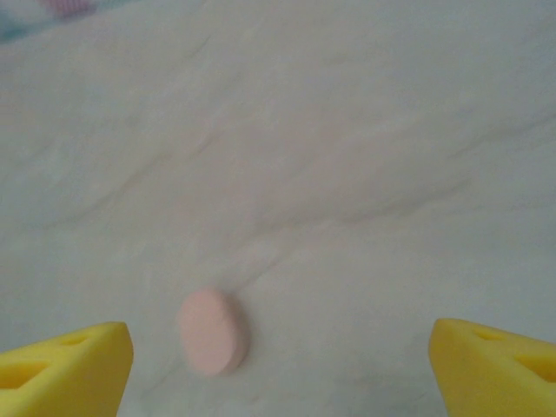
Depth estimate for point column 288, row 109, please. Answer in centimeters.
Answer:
30.8
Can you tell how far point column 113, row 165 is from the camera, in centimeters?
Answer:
37.3
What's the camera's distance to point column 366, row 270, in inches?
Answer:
9.1
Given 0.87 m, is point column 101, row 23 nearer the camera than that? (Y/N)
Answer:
Y
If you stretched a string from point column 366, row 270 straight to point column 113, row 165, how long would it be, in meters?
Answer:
0.292
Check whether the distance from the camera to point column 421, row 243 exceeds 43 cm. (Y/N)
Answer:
N
